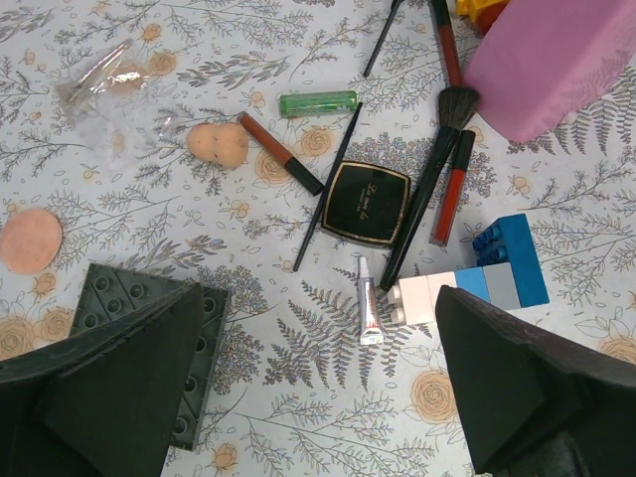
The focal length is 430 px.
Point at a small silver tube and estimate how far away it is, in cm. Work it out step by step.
Location: (367, 313)
Edge pixels: (366, 260), (371, 343)
Apparent span = sqrt((371 - 366)**2 + (343 - 260)**2) = 83 px
True span ~ 6.8 cm
Depth = focal length * true span / apparent span = 430 * 6.8 / 83 = 35.2 cm
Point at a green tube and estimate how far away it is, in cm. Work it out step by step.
Location: (317, 102)
Edge pixels: (279, 106), (358, 102)
Apparent span = sqrt((358 - 279)**2 + (106 - 102)**2) = 79 px
True span ~ 7.0 cm
Depth = focal length * true span / apparent span = 430 * 7.0 / 79 = 38.1 cm
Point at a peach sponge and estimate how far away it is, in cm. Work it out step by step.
Location: (219, 144)
Edge pixels: (186, 145), (248, 145)
Apparent span = 248 - 186 = 62 px
True span ~ 5.4 cm
Depth = focal length * true span / apparent span = 430 * 5.4 / 62 = 37.5 cm
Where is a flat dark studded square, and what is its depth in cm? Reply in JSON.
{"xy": [120, 296], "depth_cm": 36.1}
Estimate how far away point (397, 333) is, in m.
0.347
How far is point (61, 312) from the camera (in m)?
0.372
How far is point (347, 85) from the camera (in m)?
0.398
